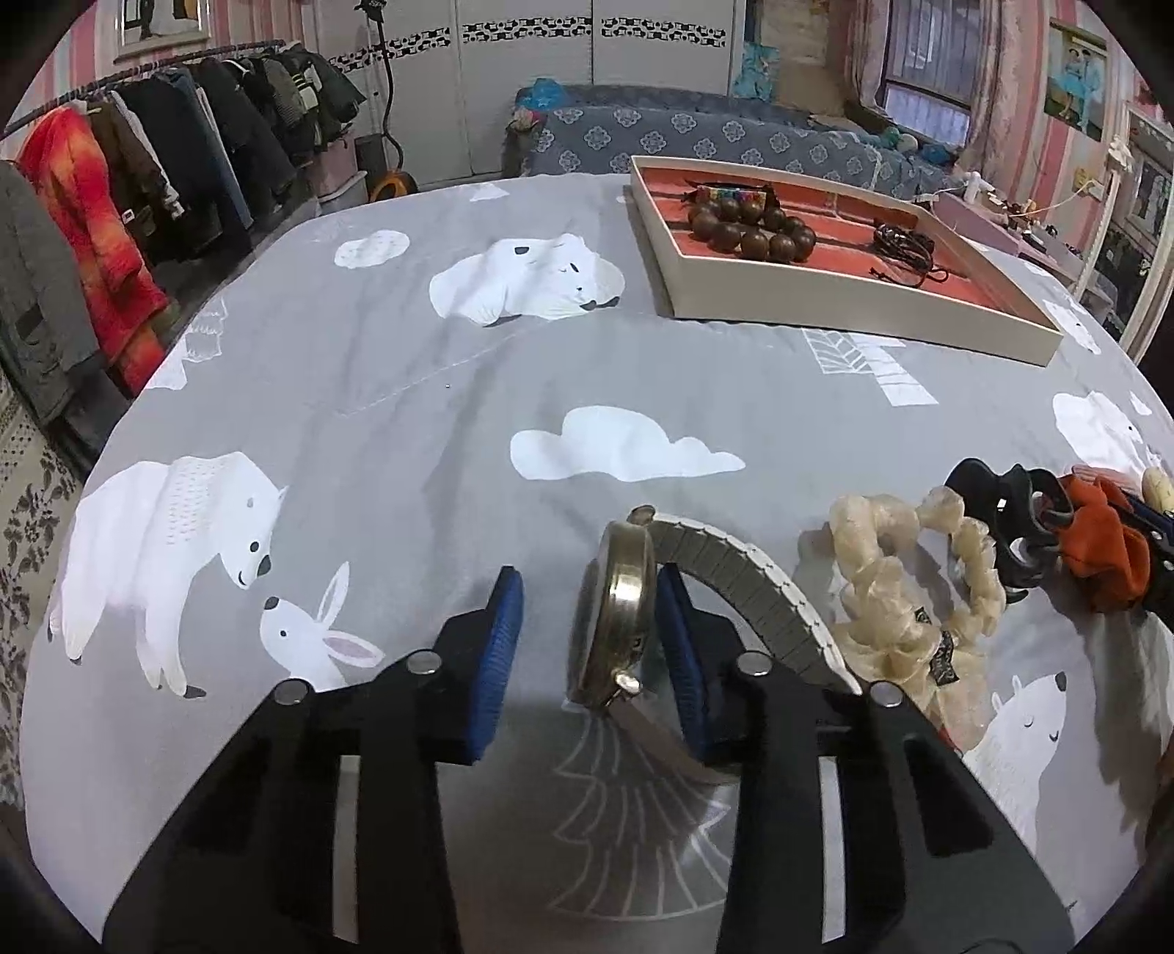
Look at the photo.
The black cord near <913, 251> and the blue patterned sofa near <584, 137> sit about 123.2 cm from each other.
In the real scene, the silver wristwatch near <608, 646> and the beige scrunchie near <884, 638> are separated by 7.0 cm, point to point.
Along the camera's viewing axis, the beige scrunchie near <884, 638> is 9.0 cm out.
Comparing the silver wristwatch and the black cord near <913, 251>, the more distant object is the black cord.
